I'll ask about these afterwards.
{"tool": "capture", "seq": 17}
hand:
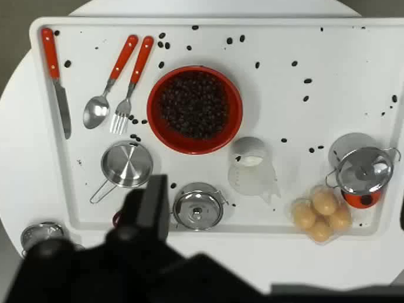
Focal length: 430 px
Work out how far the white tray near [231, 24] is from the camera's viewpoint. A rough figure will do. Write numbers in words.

seventy centimetres

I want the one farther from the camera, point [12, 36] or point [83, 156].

point [12, 36]

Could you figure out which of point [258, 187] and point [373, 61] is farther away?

point [258, 187]

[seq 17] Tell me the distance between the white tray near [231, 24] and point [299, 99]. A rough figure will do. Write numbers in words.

eighteen centimetres

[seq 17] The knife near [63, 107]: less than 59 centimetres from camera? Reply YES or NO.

NO

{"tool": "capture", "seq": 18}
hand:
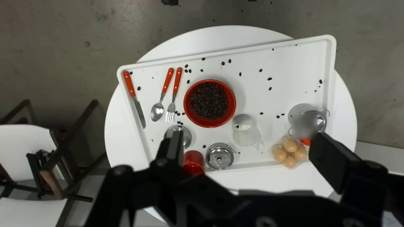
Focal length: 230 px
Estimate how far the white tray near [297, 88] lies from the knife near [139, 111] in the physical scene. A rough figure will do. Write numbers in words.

fifty-three centimetres

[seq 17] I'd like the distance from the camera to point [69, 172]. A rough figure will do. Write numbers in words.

eighty-seven centimetres

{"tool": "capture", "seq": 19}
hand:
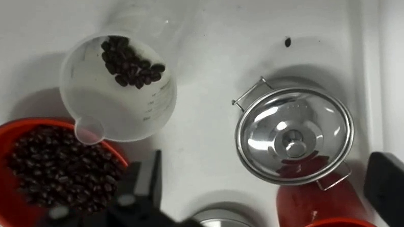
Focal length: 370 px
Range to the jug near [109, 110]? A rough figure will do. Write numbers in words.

thirty-three centimetres

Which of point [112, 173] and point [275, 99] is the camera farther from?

point [112, 173]

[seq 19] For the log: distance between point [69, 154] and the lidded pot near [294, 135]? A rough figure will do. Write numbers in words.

twenty-two centimetres

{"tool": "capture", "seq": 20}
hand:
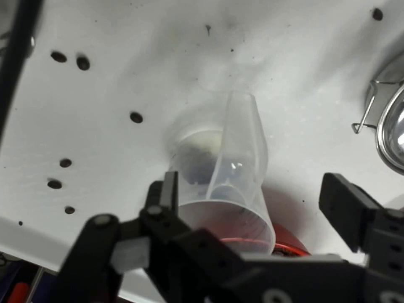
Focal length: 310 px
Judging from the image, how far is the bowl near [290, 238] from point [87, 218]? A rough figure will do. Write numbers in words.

twenty-one centimetres

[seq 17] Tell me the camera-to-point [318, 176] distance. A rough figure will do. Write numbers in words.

eighty-four centimetres

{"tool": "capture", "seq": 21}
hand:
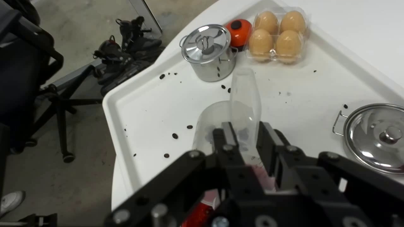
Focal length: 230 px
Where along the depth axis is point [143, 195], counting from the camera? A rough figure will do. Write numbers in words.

nine centimetres

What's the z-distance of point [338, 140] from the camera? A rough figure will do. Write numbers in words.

thirty-five centimetres

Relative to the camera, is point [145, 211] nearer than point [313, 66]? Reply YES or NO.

YES

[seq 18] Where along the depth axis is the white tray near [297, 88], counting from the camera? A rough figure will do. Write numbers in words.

seventy-four centimetres

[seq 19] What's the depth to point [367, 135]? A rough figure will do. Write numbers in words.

thirty-six centimetres

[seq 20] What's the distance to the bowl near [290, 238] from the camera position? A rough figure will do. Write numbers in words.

twenty-eight centimetres

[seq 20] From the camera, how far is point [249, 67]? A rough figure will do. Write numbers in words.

twenty-two centimetres

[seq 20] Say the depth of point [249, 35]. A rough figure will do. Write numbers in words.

twenty-one centimetres

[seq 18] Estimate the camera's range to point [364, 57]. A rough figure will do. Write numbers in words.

one hundred fifty-three centimetres

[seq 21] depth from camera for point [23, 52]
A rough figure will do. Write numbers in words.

one hundred ten centimetres

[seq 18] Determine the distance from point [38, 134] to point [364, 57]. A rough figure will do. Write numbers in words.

two hundred seven centimetres

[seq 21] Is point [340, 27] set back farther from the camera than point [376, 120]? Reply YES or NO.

YES

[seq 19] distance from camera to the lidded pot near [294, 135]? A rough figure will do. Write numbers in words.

thirty-two centimetres

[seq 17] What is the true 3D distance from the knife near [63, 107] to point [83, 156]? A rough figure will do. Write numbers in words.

eleven centimetres

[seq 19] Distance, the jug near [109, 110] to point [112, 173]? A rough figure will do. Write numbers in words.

eight centimetres

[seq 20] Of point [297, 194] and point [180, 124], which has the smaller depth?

point [180, 124]

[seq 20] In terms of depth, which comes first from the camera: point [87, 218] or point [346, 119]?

point [346, 119]

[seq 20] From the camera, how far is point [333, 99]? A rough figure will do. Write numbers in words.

twenty-three centimetres

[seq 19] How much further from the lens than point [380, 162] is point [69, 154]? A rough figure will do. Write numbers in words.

twenty-two centimetres

